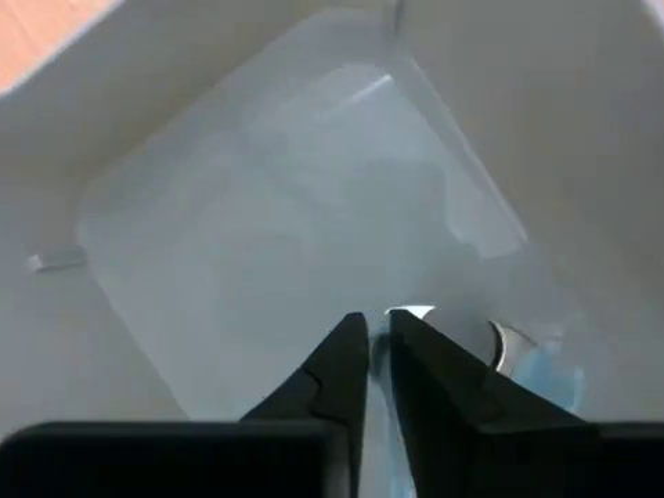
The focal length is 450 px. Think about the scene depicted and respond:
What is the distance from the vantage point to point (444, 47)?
0.136 meters

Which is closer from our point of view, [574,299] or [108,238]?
[574,299]

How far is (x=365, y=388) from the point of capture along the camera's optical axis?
0.071 metres

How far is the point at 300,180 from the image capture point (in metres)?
0.147

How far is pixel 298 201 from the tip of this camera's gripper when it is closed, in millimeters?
56

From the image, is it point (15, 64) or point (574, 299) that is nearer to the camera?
point (574, 299)

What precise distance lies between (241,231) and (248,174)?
1.9 cm

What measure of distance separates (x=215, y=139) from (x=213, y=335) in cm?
6.8

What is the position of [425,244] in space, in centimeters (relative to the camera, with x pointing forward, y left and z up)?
(14.3, -3.0, 0.2)

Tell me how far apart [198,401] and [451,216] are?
110 mm

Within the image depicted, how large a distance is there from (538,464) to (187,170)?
13.9 centimetres

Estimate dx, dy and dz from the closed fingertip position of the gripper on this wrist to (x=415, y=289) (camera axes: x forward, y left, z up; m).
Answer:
(0.035, -0.017, 0.006)

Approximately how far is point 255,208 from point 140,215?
42 millimetres

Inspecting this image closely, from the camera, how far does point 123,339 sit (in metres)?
0.158

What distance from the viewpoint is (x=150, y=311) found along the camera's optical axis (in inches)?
6.27

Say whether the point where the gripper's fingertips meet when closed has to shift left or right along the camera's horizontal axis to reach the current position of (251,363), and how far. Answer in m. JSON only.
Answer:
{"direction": "left", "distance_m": 0.039}

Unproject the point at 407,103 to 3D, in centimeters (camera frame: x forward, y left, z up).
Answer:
(14.0, -2.4, 4.6)

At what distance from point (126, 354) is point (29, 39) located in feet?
0.385

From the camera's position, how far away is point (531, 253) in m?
0.139

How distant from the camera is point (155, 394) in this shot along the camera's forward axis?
0.156 m

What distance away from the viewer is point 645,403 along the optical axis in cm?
13.6

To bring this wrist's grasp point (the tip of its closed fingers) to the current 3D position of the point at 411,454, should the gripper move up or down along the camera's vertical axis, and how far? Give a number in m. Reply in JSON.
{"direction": "down", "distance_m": 0.020}

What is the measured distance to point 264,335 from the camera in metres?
0.153

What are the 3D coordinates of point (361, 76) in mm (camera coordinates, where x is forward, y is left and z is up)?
(141, -9, 55)
